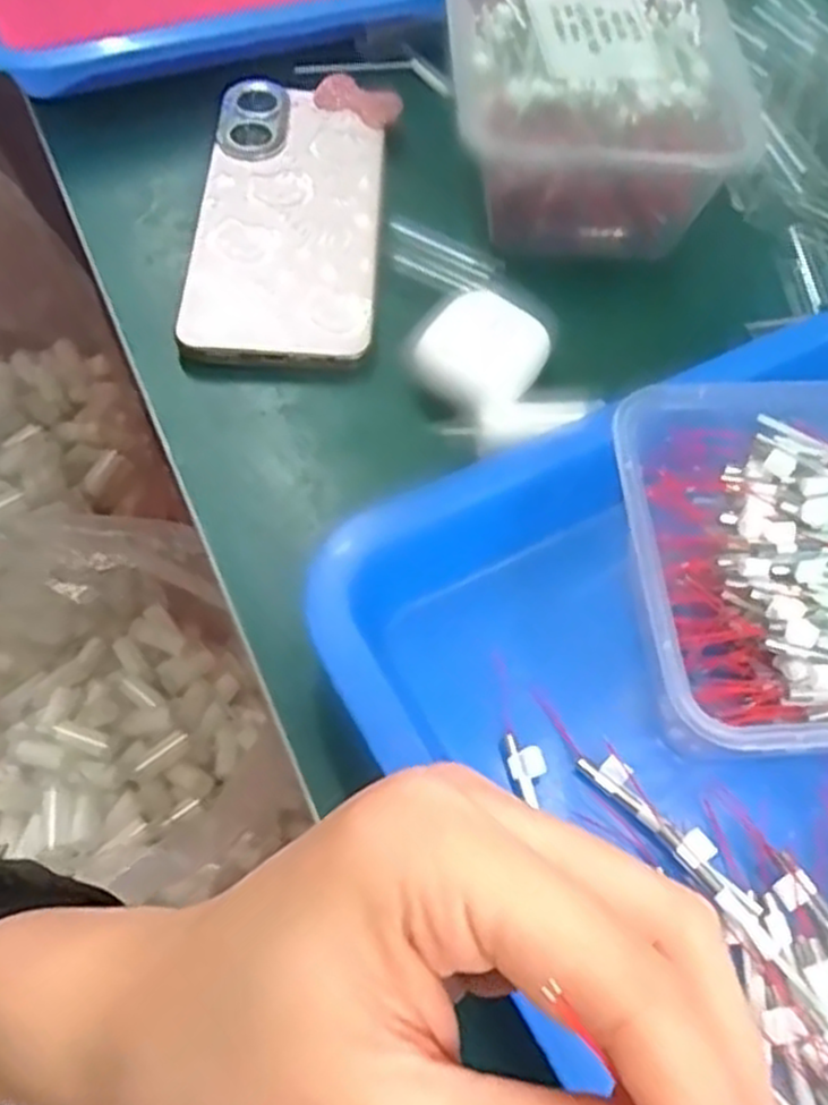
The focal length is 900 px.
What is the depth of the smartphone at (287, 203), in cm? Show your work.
Opposite edges: (329, 76), (294, 365)
True span across the view ~ 12.5 cm
Apparent span = sqrt((329 - 294)**2 + (365 - 76)**2) = 291 px
Distance = focal length * true span / apparent span = 900 * 12.5 / 291 = 38.7 cm
